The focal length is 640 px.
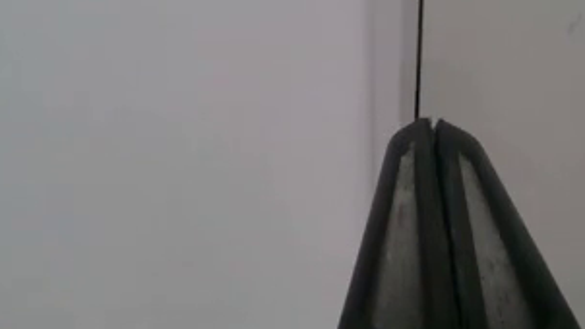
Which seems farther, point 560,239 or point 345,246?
point 345,246

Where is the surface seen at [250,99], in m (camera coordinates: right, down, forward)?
(-0.038, -0.063, 0.632)

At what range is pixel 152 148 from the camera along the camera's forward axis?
667 mm

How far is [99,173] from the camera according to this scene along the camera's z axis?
2.252ft

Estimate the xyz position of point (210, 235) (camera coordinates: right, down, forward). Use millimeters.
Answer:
(-88, 79, 726)

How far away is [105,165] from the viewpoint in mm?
680

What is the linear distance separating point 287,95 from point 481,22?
0.335 metres

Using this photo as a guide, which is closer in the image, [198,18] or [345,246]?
[198,18]

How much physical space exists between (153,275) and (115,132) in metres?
0.192

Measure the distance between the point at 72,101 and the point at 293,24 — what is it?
0.227m

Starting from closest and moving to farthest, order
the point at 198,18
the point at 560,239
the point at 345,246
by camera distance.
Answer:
the point at 560,239 → the point at 198,18 → the point at 345,246

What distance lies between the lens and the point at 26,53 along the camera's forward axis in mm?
618

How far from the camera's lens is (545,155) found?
0.354 metres

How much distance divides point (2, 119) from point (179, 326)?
32.0 cm

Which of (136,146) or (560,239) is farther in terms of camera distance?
(136,146)

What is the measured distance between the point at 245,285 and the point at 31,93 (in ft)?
1.021

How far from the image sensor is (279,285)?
76.9 centimetres

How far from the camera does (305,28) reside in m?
0.589

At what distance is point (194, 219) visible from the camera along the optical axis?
714 millimetres

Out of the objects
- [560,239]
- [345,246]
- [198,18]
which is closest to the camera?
[560,239]

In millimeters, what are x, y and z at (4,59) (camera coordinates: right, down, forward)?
(-259, -96, 622)

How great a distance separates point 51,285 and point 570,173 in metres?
0.619

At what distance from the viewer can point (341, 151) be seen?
0.658m
